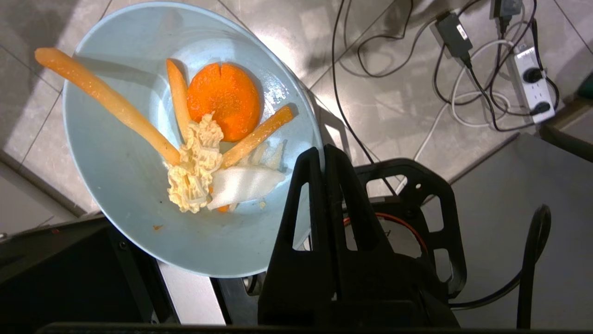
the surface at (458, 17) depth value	78cm
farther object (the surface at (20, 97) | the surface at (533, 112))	the surface at (20, 97)
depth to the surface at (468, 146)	94cm
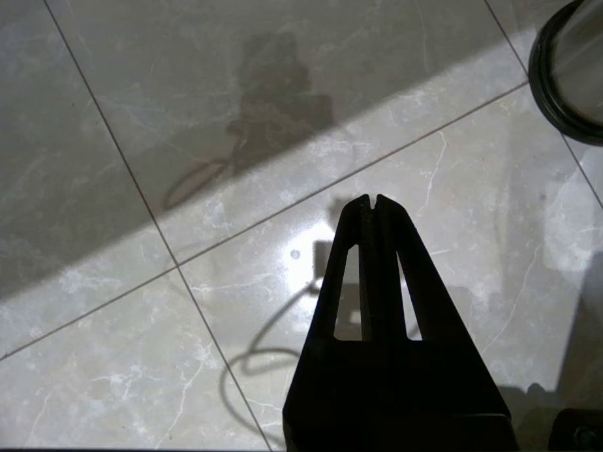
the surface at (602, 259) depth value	60cm
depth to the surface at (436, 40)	65cm
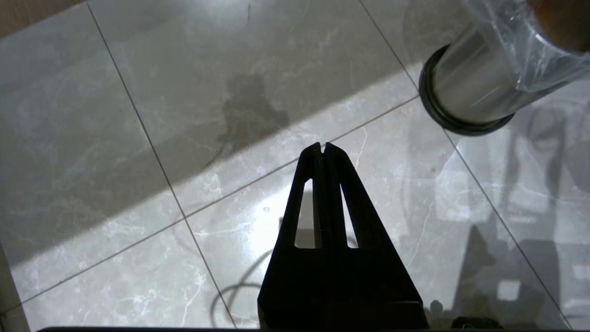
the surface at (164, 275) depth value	65cm
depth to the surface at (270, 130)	71cm
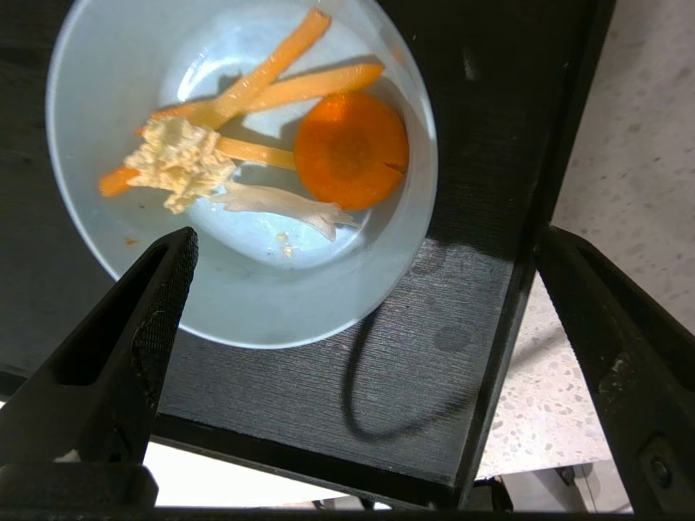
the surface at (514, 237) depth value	17cm
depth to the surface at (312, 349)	20cm
